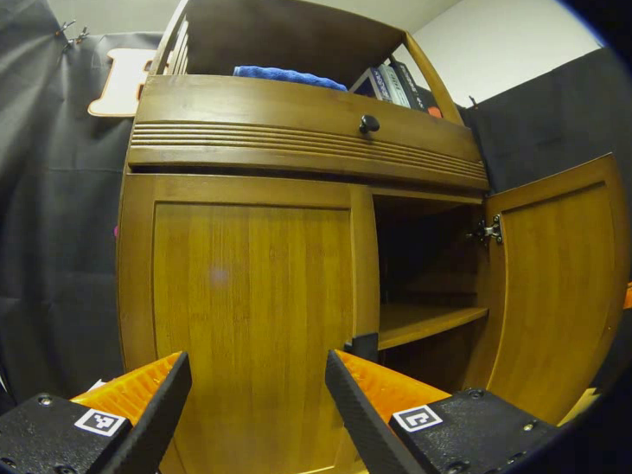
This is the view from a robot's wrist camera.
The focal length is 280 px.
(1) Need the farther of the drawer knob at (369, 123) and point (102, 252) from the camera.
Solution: point (102, 252)
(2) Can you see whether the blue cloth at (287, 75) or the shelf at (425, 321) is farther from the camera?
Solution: shelf
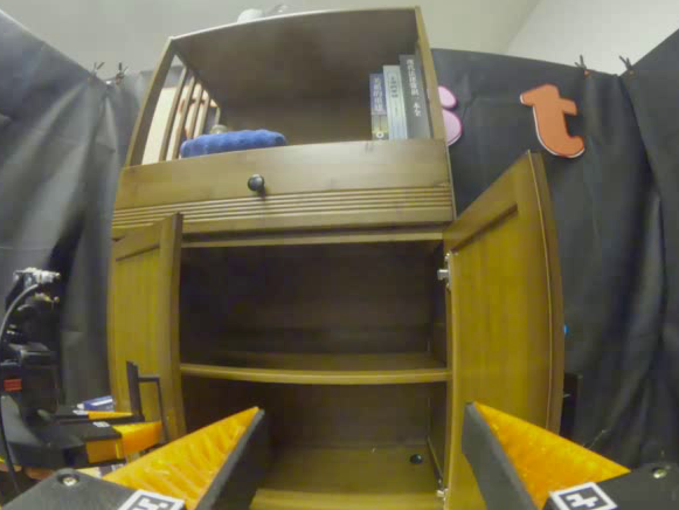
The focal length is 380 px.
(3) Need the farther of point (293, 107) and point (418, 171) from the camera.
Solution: point (293, 107)
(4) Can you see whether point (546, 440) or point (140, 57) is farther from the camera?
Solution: point (140, 57)
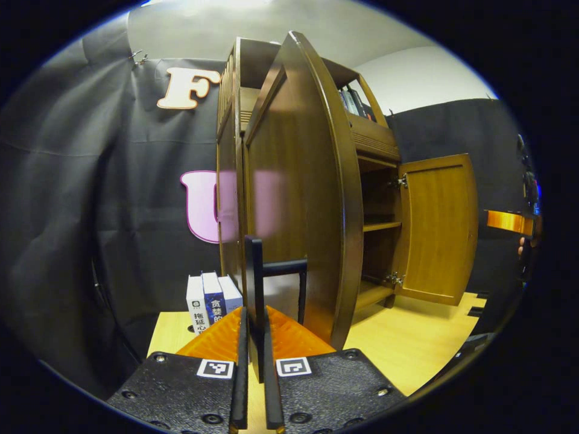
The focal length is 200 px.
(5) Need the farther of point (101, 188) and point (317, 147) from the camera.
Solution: point (101, 188)
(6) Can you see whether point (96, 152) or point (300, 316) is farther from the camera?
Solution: point (96, 152)
